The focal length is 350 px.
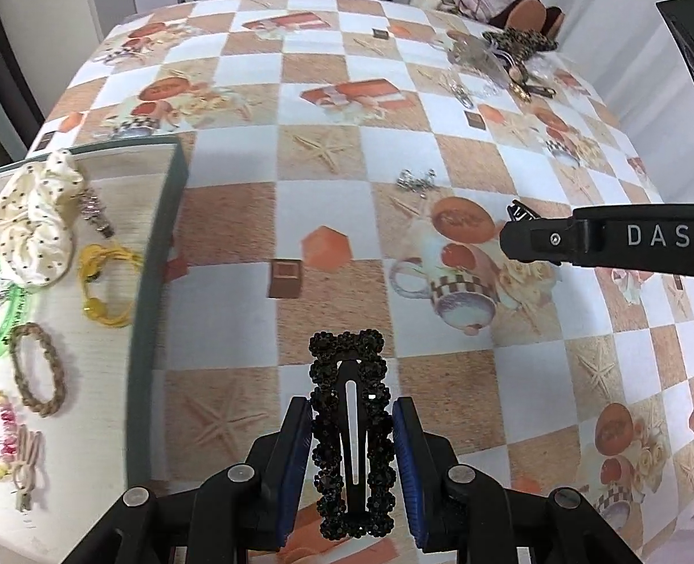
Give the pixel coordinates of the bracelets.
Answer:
(38, 369)

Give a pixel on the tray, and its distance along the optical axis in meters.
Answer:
(152, 292), 0.174 meters

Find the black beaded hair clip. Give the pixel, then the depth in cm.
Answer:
[351,434], 11.3 cm

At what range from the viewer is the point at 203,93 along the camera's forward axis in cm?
27.3

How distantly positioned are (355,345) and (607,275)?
26.9 centimetres

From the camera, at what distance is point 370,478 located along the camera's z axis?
0.108 m

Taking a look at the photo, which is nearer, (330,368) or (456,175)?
(330,368)

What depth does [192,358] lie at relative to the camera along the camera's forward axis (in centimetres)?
18.0

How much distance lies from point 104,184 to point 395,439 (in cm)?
26.3

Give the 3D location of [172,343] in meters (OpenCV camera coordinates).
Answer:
(-0.100, 0.033, 0.182)

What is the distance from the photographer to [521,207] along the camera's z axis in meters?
0.171

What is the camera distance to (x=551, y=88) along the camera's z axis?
0.393 metres

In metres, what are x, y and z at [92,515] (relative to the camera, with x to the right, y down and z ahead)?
(-0.147, 0.126, 0.126)

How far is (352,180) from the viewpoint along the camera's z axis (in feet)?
0.812

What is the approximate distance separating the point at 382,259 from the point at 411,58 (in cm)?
27.8

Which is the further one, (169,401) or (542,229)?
(169,401)

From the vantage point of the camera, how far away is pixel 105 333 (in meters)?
0.172

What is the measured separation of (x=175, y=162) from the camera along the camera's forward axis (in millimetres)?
198

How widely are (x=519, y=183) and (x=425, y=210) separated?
0.109 metres

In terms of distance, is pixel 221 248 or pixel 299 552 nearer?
pixel 299 552
